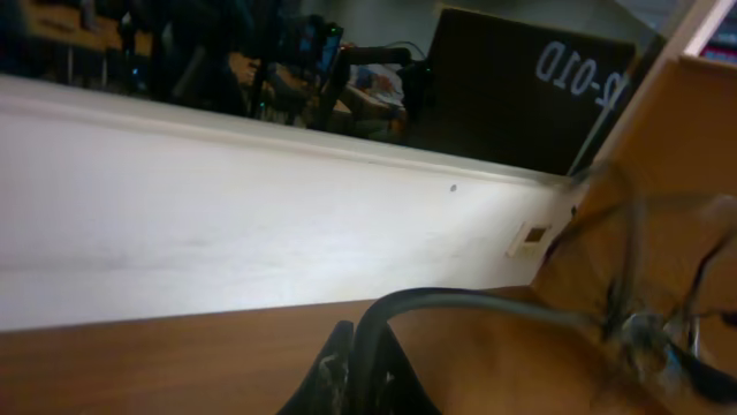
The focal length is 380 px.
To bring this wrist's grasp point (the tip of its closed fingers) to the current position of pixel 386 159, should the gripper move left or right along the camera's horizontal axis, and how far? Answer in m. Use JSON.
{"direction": "right", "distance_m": 0.035}

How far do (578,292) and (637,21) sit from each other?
0.791 meters

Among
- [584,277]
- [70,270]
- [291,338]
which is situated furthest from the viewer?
[584,277]

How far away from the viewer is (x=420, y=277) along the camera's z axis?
39.23 inches

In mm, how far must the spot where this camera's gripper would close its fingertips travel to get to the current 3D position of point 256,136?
561

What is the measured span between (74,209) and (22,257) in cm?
10.4

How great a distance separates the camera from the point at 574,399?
87.6cm

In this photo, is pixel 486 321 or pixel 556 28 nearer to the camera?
pixel 556 28

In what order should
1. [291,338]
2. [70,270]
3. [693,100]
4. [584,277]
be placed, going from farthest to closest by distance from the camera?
[584,277] → [693,100] → [291,338] → [70,270]

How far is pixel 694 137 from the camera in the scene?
3.104ft

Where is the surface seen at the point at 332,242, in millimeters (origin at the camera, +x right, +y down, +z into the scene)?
(-78, 72, 789)

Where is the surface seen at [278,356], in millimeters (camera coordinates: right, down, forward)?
(-173, 282, 707)

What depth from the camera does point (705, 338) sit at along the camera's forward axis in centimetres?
90.7

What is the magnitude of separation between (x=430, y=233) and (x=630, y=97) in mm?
752

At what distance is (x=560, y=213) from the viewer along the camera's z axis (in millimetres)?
1158

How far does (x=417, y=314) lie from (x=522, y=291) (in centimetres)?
49.9

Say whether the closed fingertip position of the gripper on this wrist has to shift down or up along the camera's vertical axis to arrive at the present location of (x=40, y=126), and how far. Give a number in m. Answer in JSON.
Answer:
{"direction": "up", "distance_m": 0.137}

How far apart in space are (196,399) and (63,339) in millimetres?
238

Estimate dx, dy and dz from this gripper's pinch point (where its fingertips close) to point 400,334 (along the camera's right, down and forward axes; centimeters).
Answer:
(7.4, 26.3, 77.9)

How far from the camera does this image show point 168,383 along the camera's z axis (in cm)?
59.2

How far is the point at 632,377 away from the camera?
1.030 m

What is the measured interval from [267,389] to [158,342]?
0.208 metres

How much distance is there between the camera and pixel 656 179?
1013 mm

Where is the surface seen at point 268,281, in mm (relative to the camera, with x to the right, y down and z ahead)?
(-206, 151, 768)

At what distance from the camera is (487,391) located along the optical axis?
80.5 cm

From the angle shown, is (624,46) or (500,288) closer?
(624,46)

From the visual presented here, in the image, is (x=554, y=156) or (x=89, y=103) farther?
(x=554, y=156)
